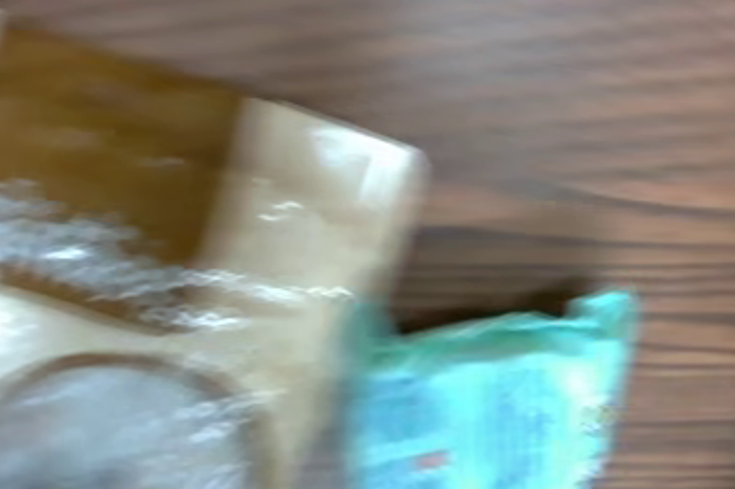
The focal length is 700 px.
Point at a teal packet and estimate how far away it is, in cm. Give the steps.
Location: (486, 470)
Opposite edges: (358, 481), (591, 479)
Size in the image = sqrt((591 - 358)^2 + (481 - 479)^2) = 233 px
Real size ≈ 6.0 cm
Distance = focal length * real size / size in the image = 700 * 6.0 / 233 = 18.0 cm
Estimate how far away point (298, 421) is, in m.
0.185
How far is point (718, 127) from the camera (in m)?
0.178
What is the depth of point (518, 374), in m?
0.163
